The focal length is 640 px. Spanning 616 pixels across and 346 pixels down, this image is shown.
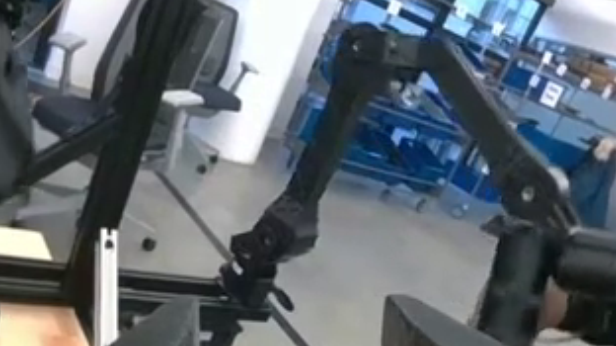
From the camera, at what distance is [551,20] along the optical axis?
217.81 inches

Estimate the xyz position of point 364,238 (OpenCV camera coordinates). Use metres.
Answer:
(0.370, 0.451, 4.420)

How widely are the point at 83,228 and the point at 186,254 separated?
2.380 metres

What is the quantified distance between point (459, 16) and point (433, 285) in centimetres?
238.7

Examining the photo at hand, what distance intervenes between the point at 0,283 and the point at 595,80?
5.420 m

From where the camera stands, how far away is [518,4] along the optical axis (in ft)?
17.997

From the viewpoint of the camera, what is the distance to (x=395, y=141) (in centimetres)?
534.2

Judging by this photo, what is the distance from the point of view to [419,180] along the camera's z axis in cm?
549.0

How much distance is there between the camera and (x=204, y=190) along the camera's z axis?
388.1cm

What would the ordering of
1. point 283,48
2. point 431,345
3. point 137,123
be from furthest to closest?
1. point 283,48
2. point 137,123
3. point 431,345

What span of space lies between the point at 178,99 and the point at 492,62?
3.639 metres

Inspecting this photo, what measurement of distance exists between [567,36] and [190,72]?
12.412 feet

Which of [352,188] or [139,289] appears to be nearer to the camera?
[139,289]

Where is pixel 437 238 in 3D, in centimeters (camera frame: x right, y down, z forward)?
(100.4, 52.4, 517.3)

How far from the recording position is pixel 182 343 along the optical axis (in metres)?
0.084

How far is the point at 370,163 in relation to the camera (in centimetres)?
529.7

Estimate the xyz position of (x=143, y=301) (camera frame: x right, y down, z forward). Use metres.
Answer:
(-0.202, 0.157, 0.756)

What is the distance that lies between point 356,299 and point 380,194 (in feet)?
7.349

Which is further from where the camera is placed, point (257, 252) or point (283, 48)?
point (283, 48)

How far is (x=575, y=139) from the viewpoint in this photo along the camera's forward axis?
5.382 metres

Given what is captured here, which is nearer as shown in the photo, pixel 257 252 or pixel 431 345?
pixel 431 345

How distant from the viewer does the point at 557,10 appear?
552.1 cm

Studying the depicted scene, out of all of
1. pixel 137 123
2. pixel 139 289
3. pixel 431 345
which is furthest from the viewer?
pixel 139 289
